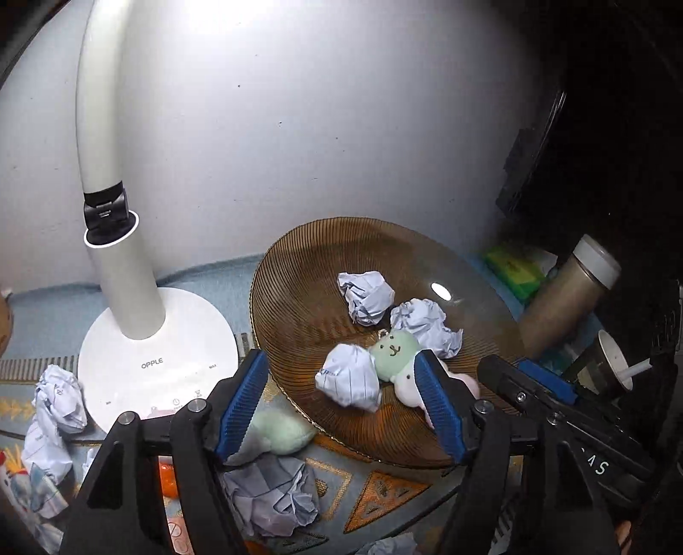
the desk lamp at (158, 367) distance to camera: 16.9 cm
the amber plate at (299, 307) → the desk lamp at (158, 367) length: 14.5 cm
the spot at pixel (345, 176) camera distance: 25.9 cm
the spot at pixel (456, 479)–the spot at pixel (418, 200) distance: 33.0 cm
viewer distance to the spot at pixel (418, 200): 32.7 cm
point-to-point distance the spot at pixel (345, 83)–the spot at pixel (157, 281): 27.1 cm
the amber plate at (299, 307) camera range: 25.4 cm
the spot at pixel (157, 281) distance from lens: 23.3 cm
